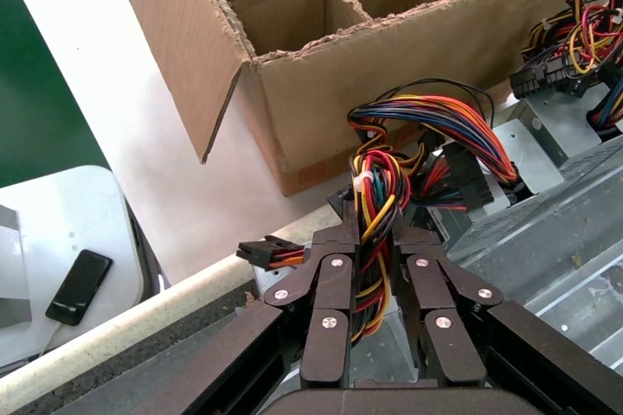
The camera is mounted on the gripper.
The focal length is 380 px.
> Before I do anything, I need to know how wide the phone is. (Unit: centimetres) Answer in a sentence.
The phone is roughly 8.5 cm across.
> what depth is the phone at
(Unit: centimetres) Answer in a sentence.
From the lens, the phone is about 91.0 cm away.
